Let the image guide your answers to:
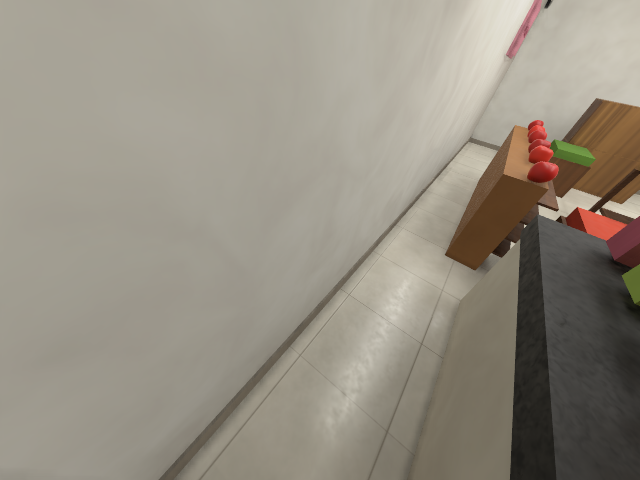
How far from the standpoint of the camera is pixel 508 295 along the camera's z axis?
117.3 cm

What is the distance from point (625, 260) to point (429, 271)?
1188mm

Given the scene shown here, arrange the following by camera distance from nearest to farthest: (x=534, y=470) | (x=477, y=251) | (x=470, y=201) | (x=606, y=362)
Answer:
(x=534, y=470) < (x=606, y=362) < (x=477, y=251) < (x=470, y=201)

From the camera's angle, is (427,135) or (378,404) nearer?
(378,404)

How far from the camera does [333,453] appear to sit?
1.108m

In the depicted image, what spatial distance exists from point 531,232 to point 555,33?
19.354 ft

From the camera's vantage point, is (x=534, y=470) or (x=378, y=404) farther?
(x=378, y=404)

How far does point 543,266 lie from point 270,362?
4.614 ft

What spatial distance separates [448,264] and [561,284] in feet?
4.450

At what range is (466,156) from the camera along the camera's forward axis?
4.924m

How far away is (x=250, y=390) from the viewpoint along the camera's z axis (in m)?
1.239

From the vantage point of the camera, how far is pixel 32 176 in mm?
253

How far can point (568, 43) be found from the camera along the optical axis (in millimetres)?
4294

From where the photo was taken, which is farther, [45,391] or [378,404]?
[378,404]

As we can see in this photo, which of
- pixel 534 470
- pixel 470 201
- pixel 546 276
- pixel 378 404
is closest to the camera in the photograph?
pixel 534 470

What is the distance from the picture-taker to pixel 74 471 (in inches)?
20.35

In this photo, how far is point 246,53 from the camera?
37.2cm

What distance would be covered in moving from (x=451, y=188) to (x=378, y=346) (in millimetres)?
3056

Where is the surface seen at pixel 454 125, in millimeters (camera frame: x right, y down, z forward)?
(1535, -1307, 2608)

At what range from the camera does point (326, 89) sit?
57.0cm

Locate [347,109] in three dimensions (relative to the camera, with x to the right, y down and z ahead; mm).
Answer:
(83, -394, 689)

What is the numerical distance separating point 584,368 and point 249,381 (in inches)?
50.92

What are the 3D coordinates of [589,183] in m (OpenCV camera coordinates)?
(4.973, -1.043, 4.216)
